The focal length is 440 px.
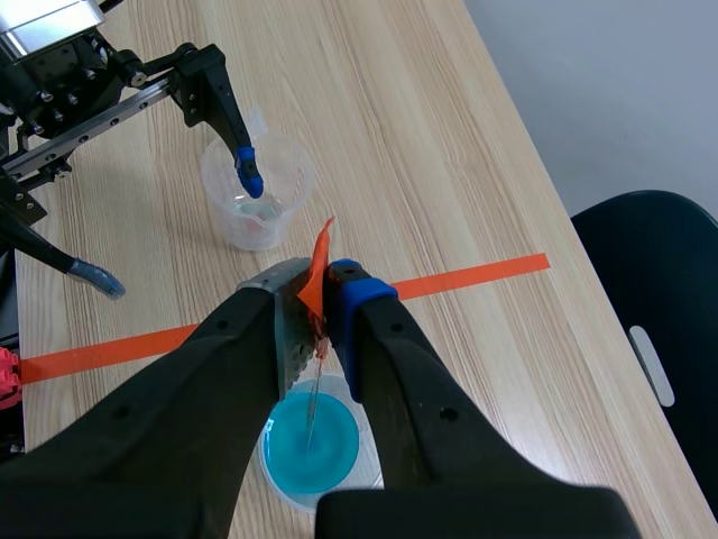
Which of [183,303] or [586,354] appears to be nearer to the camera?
[183,303]

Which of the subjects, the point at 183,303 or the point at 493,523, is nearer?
the point at 493,523

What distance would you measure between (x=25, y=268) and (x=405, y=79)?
1.573 feet

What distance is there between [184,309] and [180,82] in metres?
0.212

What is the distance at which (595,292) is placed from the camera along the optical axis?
1.782ft

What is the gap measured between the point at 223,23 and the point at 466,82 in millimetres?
328

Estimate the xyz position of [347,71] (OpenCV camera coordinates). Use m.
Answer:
(-0.024, -0.251, 0.562)

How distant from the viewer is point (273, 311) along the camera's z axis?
0.331 feet

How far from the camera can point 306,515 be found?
1.206 ft

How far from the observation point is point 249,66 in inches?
20.59

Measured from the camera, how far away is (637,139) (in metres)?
0.956

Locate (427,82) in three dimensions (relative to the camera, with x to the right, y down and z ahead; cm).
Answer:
(8.5, -25.0, 59.4)

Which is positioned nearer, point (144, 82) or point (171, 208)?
point (144, 82)

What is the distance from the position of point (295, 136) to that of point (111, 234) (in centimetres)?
22.0

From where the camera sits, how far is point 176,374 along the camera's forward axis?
7.1 centimetres

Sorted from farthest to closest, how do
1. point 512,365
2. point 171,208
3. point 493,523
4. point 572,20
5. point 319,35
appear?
point 572,20, point 319,35, point 512,365, point 171,208, point 493,523

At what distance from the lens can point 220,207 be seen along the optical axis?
0.359 m

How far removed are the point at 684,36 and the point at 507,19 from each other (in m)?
0.306

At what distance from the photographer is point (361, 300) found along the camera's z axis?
0.100 metres

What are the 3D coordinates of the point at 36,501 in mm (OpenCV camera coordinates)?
(-34, 24, 45)

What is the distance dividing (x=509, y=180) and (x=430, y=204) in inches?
5.05

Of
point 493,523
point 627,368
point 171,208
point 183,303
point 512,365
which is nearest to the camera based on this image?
point 493,523

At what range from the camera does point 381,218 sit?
0.497 m
